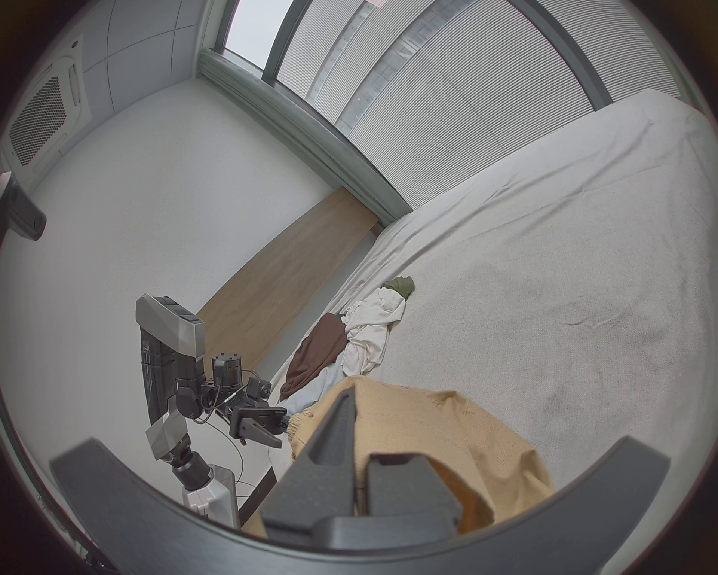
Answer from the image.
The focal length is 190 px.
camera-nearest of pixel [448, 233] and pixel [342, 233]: pixel [448, 233]
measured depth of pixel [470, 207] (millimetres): 601
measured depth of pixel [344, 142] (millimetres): 1176
